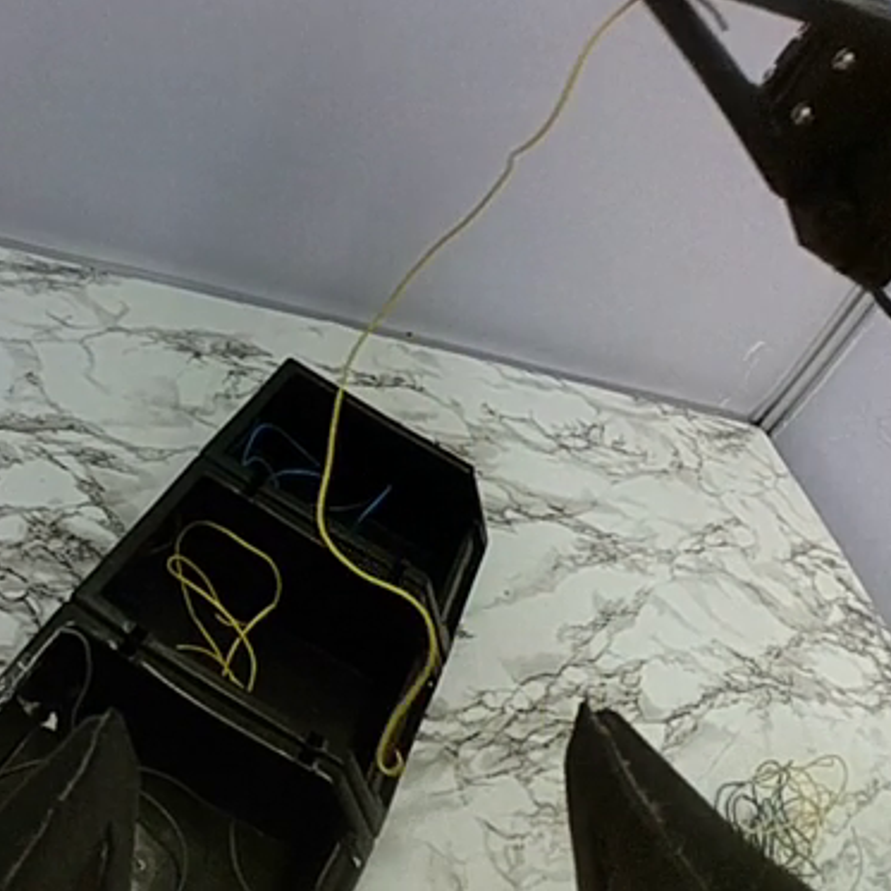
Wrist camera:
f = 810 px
### How far does the hand need to go straight ahead to be even with the black compartment box at 263,810?
around 14.9 cm

### Determine the lateral and vertical displacement of the end effector required to align it with the black compartment box at 263,810 in the gripper frame.
left by 3.9 cm, then down by 25.4 cm

